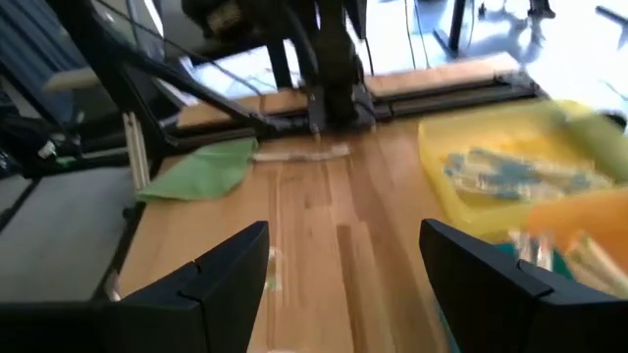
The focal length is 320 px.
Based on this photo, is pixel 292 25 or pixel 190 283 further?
pixel 292 25

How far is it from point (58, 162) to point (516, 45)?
2908mm

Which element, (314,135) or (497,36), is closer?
(314,135)

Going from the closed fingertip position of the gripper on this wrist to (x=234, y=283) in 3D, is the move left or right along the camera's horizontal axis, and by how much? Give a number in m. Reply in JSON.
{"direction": "left", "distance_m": 0.030}

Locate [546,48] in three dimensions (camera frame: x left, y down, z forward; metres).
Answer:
(-1.697, -0.962, 2.362)

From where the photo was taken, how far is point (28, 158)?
2.002ft

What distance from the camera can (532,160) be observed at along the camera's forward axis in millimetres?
477

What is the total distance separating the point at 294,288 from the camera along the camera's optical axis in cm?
39.9

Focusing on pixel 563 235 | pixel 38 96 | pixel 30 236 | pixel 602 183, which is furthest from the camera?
pixel 38 96

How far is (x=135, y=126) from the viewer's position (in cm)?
55.2

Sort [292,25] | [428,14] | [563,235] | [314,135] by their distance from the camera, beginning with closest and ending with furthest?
[292,25], [563,235], [314,135], [428,14]

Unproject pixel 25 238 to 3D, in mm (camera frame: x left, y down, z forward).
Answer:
(1559, 330, 1657)

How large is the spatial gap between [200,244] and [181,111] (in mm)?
400

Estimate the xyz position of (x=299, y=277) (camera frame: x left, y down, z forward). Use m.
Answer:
(0.026, 0.131, 0.408)

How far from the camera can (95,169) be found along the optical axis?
643 millimetres

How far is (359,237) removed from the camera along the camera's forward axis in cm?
44.0

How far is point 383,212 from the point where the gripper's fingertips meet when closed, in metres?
0.367

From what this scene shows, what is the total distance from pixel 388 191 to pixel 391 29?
2.857 metres

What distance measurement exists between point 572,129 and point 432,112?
221mm

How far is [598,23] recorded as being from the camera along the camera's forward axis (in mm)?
2536

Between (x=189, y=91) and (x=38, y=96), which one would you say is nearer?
(x=189, y=91)

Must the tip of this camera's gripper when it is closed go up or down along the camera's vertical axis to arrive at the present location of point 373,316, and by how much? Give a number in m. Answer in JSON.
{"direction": "down", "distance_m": 0.142}

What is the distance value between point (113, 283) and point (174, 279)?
459 mm

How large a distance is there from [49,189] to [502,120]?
7.878ft

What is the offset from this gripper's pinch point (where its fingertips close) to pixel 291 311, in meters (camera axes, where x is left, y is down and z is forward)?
(0.045, 0.143, 0.270)

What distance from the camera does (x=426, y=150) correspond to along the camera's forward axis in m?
0.474

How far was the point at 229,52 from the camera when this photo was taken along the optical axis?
33.78 inches
